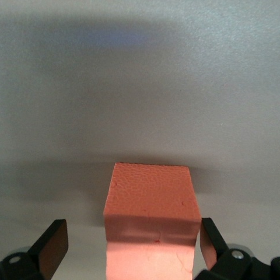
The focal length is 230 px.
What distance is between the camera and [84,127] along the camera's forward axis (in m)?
0.177

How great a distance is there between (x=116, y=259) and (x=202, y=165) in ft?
0.316

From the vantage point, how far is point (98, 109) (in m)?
0.171

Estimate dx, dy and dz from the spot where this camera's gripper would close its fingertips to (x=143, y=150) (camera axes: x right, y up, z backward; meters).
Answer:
(0.007, 0.052, -0.019)

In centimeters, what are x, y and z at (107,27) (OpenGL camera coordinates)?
(-2.2, 7.4, -14.9)

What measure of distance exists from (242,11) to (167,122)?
8.8cm

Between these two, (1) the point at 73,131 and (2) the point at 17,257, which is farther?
(1) the point at 73,131

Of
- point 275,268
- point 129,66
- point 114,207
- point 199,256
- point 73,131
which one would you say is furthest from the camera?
point 199,256

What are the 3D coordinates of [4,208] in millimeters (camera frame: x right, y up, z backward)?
(-126, -64, -213)

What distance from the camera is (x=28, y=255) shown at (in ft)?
0.371

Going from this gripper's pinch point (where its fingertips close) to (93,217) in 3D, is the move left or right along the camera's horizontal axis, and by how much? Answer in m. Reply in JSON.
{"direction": "left", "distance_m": 0.040}

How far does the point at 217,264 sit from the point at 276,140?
0.122 m

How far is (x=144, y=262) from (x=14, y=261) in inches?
2.97

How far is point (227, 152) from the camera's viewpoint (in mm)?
181

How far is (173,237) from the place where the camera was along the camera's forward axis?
13.5 cm

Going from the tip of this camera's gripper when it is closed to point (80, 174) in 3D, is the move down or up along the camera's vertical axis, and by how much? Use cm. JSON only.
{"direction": "up", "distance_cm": 3.1}

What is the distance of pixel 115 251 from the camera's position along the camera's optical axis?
0.142 meters

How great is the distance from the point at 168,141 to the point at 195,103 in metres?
0.036

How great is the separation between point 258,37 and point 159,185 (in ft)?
0.395

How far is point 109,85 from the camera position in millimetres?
164

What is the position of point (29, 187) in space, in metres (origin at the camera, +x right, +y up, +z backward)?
(-0.098, -0.042, -0.202)

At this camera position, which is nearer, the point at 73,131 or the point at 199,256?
the point at 73,131

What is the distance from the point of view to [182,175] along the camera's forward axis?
0.567 feet

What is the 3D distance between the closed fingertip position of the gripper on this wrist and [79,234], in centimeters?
8.6

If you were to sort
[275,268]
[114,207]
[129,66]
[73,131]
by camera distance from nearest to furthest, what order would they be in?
[275,268]
[114,207]
[129,66]
[73,131]

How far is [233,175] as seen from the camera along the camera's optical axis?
0.189 m

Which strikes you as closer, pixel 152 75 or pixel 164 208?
pixel 164 208
